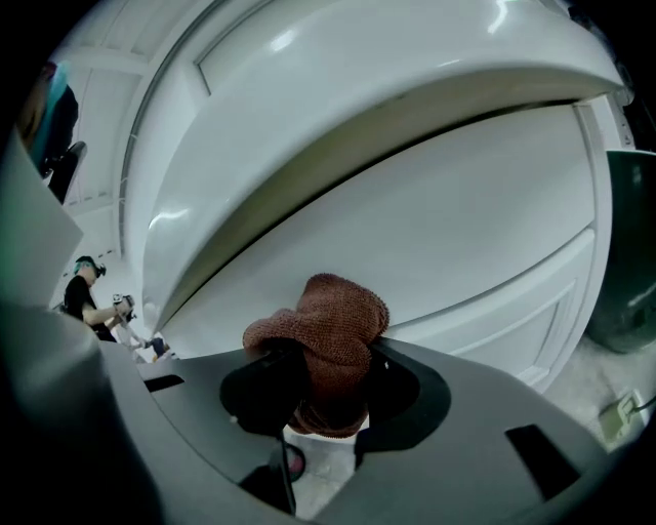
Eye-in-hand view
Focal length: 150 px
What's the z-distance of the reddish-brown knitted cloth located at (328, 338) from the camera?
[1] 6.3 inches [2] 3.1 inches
2

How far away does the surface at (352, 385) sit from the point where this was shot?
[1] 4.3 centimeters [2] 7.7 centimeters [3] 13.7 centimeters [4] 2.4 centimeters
2

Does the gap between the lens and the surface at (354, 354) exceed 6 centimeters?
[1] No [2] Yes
2

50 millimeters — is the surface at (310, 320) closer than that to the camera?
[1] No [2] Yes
1

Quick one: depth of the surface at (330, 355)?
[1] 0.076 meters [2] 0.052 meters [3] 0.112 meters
1

